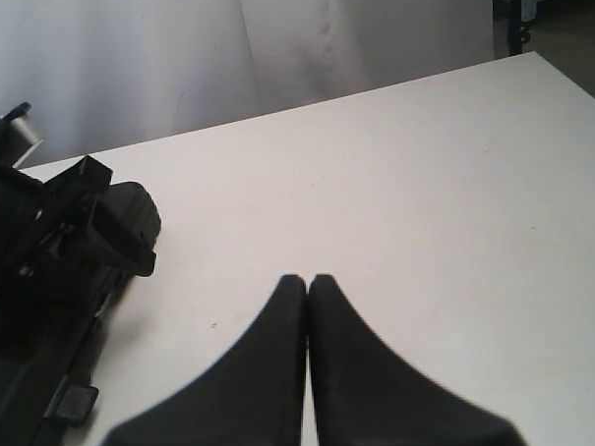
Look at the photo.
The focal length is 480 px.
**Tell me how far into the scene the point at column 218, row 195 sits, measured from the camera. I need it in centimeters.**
Roughly 54.4 centimeters.

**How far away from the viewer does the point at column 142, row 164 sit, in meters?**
Roughly 0.662 meters.

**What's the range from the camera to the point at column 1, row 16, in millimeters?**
Roughly 708 millimeters.

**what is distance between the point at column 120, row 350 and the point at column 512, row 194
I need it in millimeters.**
Roughly 353 millimeters.

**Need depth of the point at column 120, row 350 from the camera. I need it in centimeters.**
Roughly 38.8 centimeters.

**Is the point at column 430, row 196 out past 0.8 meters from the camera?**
Nope.

